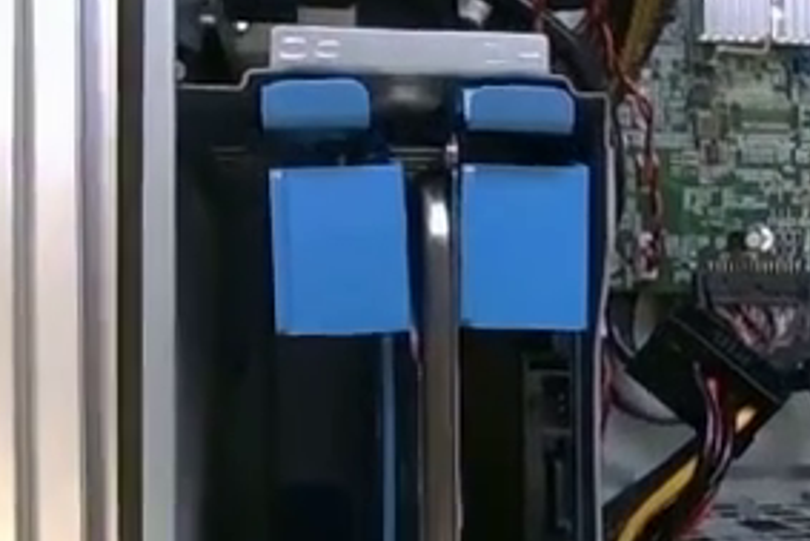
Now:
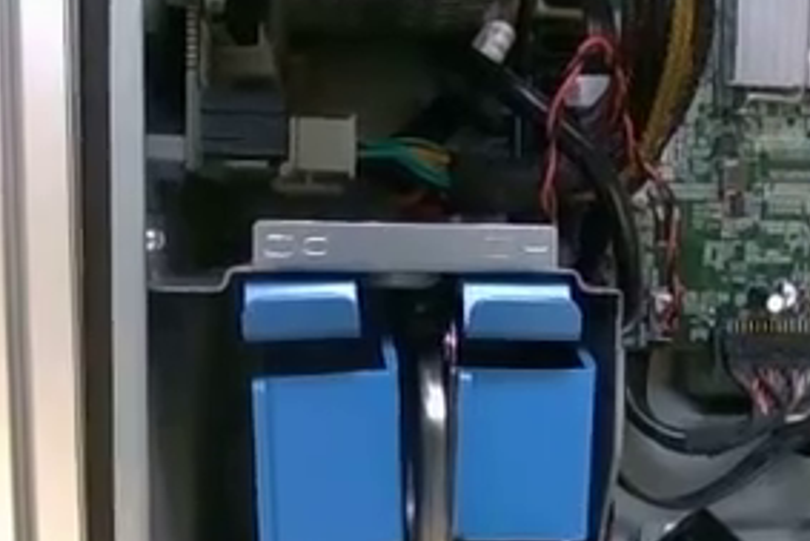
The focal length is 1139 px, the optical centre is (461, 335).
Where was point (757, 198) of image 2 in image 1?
[731, 147]
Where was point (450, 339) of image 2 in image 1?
[452, 148]
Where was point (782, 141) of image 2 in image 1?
[752, 94]
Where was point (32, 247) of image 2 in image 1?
[42, 203]
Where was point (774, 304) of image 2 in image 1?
[752, 246]
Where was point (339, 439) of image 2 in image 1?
[351, 229]
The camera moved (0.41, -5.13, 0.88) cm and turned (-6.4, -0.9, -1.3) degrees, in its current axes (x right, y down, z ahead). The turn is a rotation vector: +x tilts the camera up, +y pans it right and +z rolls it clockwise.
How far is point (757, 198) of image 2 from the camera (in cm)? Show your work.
In image 1: (731, 147)
Lens distortion: small
Corrected for the turn = (731, 147) rotated by (6.4, 0.9, 1.3) degrees = (763, 19)
Shift in y = 19 − 198 = -179 px
Pixels from centre = 19 − 335 = -316 px
Depth = (focal length × move down − pixels from centre × move ahead) ÷ shift = (1139 × (-5.13) − (-316) × 0.88) ÷ (-179) = (-5843.07 − (-278.08)) ÷ (-179) = -5564.99 ÷ (-179) = 31.1 cm
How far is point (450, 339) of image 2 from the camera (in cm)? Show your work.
In image 1: (452, 148)
Lens distortion: small
Corrected for the turn = (452, 148) rotated by (6.4, 0.9, 1.3) degrees = (476, 14)
Shift in y = 14 − 339 = -325 px
Pixels from centre = 14 − 335 = -321 px
Depth = (focal length × move down − pixels from centre × move ahead) ÷ shift = (1139 × (-5.13) − (-321) × 0.88) ÷ (-325) = (-5843.07 − (-282.48)) ÷ (-325) = -5560.59 ÷ (-325) = 17.1 cm
